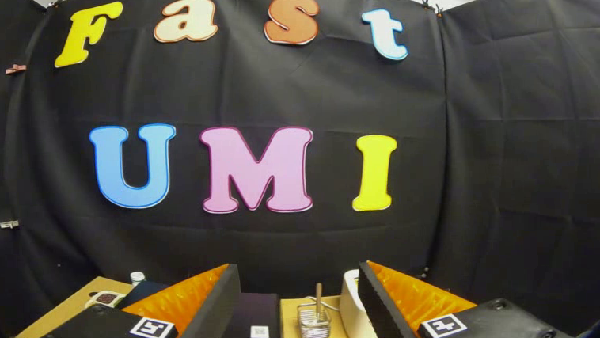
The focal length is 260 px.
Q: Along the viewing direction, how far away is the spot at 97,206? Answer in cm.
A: Roughly 70.2 centimeters.
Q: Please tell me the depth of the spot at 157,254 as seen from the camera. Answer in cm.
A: Its depth is about 75.3 centimeters.
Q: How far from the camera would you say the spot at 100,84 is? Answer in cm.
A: 67.8 centimeters.
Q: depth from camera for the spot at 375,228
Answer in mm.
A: Around 896 millimeters.
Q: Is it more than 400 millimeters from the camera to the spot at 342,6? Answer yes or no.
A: Yes
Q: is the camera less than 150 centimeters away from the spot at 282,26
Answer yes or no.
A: Yes
